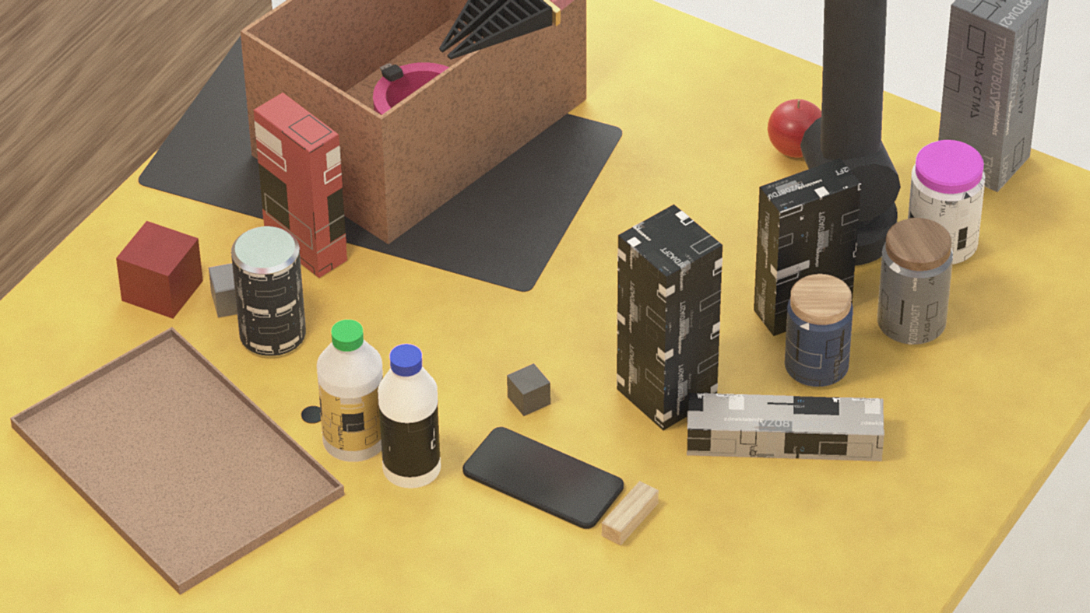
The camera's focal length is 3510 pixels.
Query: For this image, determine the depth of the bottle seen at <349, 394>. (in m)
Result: 3.29 m
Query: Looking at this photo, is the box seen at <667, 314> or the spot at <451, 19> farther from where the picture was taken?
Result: the spot at <451, 19>
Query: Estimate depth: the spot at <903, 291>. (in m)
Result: 3.41 m
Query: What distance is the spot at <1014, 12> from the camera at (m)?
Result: 3.48 m
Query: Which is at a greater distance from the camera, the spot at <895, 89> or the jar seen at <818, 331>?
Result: the spot at <895, 89>
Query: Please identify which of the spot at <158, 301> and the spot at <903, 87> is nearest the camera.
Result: the spot at <158, 301>
